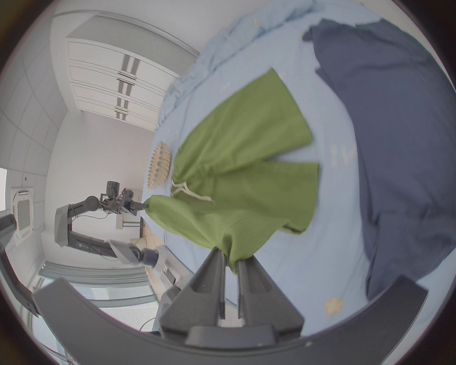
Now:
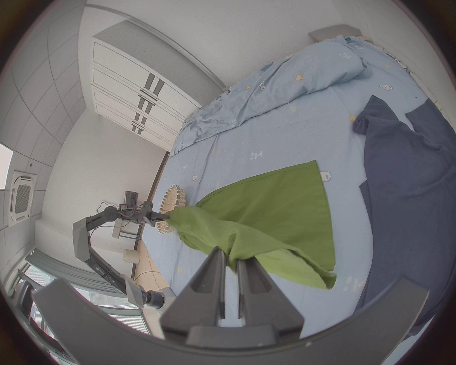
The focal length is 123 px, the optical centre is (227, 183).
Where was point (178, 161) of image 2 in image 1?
[162, 128]
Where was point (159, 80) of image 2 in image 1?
[135, 59]
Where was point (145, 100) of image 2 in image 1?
[124, 82]
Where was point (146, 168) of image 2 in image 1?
[137, 154]
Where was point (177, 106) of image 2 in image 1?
[155, 80]
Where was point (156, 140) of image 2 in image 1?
[142, 122]
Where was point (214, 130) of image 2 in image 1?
[190, 87]
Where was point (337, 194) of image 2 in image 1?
[296, 83]
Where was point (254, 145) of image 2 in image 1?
[223, 81]
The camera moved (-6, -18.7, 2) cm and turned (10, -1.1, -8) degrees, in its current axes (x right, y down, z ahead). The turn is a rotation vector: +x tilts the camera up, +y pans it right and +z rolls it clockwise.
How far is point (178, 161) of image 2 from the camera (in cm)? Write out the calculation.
In image 1: (162, 128)
Lens distortion: too large to triangulate
Estimated depth ≈ 103.8 cm
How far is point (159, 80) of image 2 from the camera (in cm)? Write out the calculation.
In image 1: (135, 59)
Lens distortion: too large to triangulate
Estimated depth ≈ 89.7 cm
